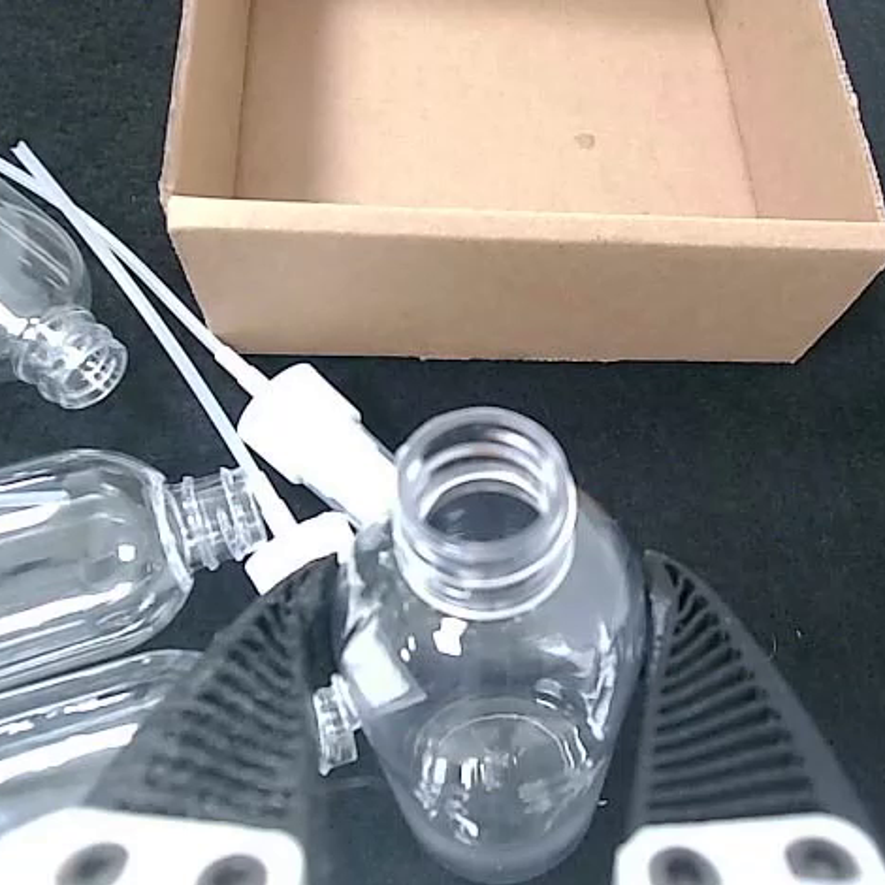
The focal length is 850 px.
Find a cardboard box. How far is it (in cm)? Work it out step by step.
Position in the image: (530, 285)
Edge pixels: (160, 181), (878, 181)
Size in pixels = 878 - 160 = 718 px
Actual size ≈ 14.9 cm
Depth = focal length × actual size / size in pixels = 850 × 14.9 / 718 = 17.6 cm
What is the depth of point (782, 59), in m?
0.223
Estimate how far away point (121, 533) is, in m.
0.164
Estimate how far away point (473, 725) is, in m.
0.112
